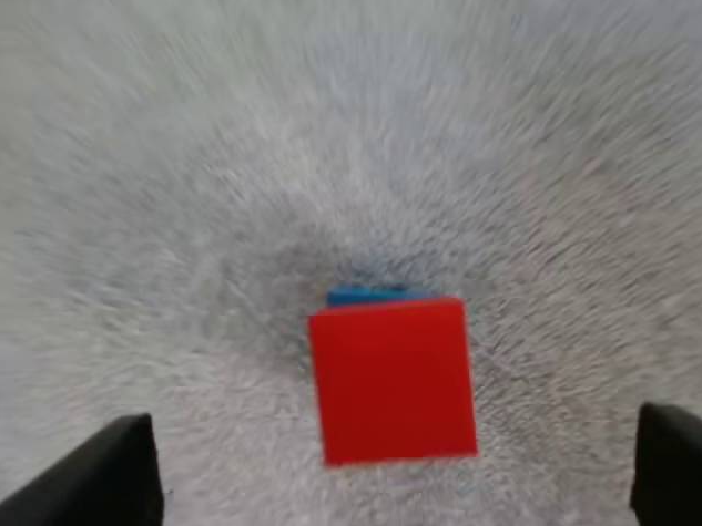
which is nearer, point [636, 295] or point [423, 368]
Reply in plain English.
Between point [636, 295] and point [423, 368], the one that comes first in depth is point [423, 368].
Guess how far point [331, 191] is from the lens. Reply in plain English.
In this image, the depth of point [331, 191] is roughly 22.5 centimeters.
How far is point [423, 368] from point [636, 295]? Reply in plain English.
In the real scene, point [423, 368] and point [636, 295] are separated by 8.9 centimeters, point to point.
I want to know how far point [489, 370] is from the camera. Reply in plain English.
In this image, the depth of point [489, 370] is roughly 22.8 centimeters.
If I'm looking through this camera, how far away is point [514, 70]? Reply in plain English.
In camera coordinates, point [514, 70] has a depth of 21.4 centimeters.
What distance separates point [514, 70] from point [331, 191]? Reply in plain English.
The distance from point [514, 70] to point [331, 191] is 6.9 centimeters.
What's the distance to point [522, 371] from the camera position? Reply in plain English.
The camera's distance to point [522, 371] comes out to 22.7 centimeters.
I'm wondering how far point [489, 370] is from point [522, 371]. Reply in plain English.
Taking depth into account, point [522, 371] and point [489, 370] are 1.1 centimeters apart.
